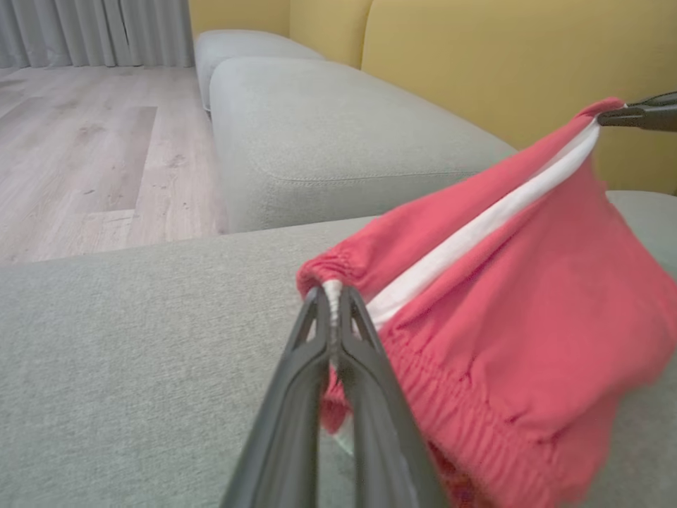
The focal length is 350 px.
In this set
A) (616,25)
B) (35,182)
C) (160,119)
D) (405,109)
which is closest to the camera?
(616,25)

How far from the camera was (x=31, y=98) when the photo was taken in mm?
1868

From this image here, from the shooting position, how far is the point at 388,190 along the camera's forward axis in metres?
0.553

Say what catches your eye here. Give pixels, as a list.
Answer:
- cloth (514, 339)

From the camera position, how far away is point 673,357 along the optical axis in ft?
0.689

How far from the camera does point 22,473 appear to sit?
0.424 ft

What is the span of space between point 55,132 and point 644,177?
202.1 cm

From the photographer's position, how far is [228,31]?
7.016 feet

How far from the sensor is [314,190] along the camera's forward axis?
1.687ft

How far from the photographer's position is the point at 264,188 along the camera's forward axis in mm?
516

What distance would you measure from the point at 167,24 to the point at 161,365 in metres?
3.478

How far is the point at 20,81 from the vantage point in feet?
7.109

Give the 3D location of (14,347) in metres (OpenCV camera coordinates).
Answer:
(-0.184, 0.053, 0.183)

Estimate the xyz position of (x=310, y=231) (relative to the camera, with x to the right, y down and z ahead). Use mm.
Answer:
(-26, -21, 326)

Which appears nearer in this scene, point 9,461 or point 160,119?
point 9,461

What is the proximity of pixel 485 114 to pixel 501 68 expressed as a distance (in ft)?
0.329

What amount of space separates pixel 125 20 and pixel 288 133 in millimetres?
3066

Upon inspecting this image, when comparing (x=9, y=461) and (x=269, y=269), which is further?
(x=269, y=269)
